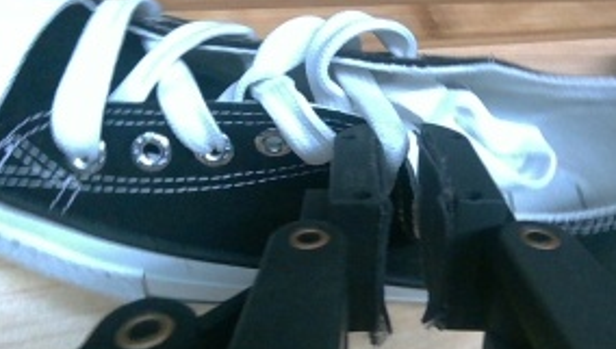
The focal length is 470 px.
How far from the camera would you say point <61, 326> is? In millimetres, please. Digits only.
141
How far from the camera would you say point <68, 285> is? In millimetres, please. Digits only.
147
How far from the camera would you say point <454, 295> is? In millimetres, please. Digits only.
80
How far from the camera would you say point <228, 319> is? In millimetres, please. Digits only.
68
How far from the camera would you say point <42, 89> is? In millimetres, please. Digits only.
112
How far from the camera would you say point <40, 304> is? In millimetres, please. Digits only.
144
